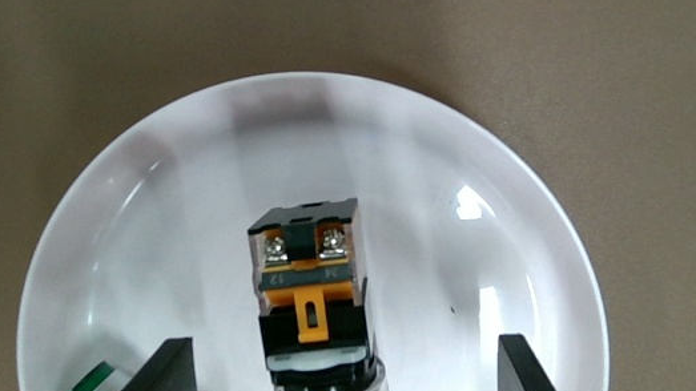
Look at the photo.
Q1. How far left or right should I steer the arm to line up with the switch at (309, 302), in cm? Tell me briefly.
A1. 0.8 cm left or so.

Q2. How far left or right should I steer the arm to line up with the plate at (483, 182), in cm? Tell me briefly.
A2. 4.4 cm right or so.

Q3. I'd like to know the vertical offset, gripper frame, from my fingers' line to the switch at (309, 302). Use cm. Tell me briefly.
A3. Offset is 2.3 cm up.

